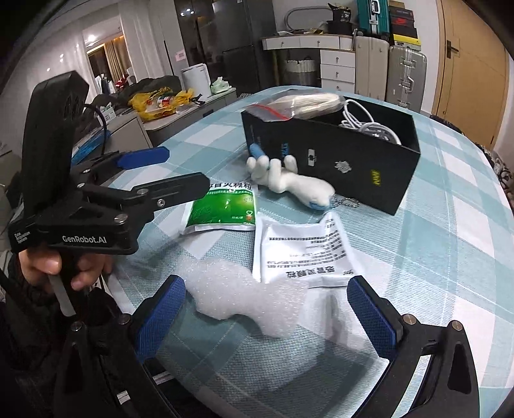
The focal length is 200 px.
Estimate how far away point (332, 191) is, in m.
0.178
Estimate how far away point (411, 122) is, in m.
0.161
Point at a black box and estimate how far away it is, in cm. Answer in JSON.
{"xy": [337, 161], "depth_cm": 16.6}
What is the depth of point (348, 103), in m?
0.208
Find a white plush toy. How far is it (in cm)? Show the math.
Pixel: (289, 183)
Endpoints: (247, 159), (333, 195)
Apparent span = sqrt((333 - 247)^2 + (195 - 159)^2) = 93 px
Actual span ≈ 8.9 cm
Depth = focal length * actual span / apparent span = 200 * 8.9 / 93 = 19.1 cm
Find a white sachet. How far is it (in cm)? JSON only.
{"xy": [299, 254], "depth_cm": 14.7}
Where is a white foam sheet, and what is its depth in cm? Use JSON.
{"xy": [244, 296], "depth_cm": 11.3}
